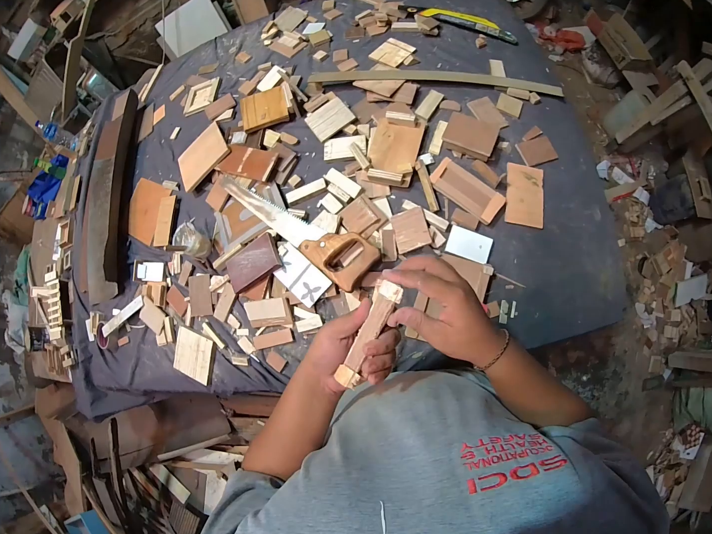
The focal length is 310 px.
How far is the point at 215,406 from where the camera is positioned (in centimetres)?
116.0

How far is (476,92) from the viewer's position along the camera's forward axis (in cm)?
63.1

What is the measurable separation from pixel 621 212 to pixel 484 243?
132.9cm

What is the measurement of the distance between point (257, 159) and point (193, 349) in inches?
18.58

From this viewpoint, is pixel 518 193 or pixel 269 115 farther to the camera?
pixel 269 115

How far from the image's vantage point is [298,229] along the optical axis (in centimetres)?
62.2

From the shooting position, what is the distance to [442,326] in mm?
300

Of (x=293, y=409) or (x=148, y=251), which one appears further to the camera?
(x=148, y=251)

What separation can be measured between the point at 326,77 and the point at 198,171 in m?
0.393

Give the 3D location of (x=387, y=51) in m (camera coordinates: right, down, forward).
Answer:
(0.071, -0.583, 0.675)

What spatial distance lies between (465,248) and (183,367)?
0.709 metres

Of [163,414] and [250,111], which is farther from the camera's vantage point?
[163,414]

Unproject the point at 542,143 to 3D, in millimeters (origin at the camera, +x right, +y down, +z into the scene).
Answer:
(434, -301, 587)

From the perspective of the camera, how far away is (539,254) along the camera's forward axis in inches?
22.50

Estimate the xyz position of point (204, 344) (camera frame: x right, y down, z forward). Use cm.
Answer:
(-35.7, 17.6, 63.6)

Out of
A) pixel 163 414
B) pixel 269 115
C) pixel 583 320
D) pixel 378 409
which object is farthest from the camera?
pixel 163 414

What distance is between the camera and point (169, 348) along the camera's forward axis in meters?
0.679

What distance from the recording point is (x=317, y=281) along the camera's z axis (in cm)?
60.5

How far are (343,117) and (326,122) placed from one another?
0.041 meters

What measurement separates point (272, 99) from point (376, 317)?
0.637 metres

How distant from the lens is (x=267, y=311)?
614 millimetres

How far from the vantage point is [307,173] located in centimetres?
66.7

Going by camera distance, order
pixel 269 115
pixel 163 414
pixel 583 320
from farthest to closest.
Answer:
pixel 163 414, pixel 269 115, pixel 583 320
